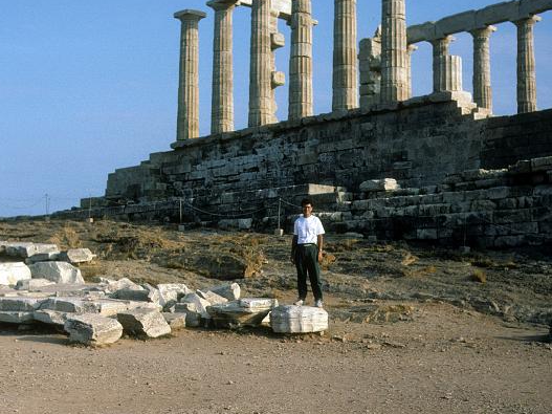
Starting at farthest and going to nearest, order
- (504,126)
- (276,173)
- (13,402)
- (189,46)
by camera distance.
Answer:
(189,46) → (276,173) → (504,126) → (13,402)

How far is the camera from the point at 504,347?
10840 mm

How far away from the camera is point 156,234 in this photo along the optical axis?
21.8 m

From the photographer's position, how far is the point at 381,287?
50.1 feet

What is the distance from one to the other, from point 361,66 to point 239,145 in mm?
9147

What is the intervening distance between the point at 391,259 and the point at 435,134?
7.66 meters

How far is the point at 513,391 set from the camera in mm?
8288

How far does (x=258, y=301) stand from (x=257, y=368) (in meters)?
2.41

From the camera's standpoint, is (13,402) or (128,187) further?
(128,187)

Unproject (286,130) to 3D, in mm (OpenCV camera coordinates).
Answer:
(345, -2519, 28761)

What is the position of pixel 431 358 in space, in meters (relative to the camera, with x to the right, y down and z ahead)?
(1.79, 1.76, 10.10)

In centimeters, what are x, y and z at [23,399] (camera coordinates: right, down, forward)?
(-228, 174, 786)

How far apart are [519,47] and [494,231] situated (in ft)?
58.4

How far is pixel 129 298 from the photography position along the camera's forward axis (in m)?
12.8

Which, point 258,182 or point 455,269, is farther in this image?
point 258,182

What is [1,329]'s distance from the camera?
11.8m

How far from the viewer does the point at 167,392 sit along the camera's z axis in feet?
27.1

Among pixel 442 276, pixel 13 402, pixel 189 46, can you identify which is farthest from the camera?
pixel 189 46

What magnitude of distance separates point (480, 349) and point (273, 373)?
296cm

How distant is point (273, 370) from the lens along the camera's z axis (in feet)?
30.7

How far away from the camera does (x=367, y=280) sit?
52.0 ft

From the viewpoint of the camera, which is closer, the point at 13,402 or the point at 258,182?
the point at 13,402

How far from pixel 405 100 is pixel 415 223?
7.04 m
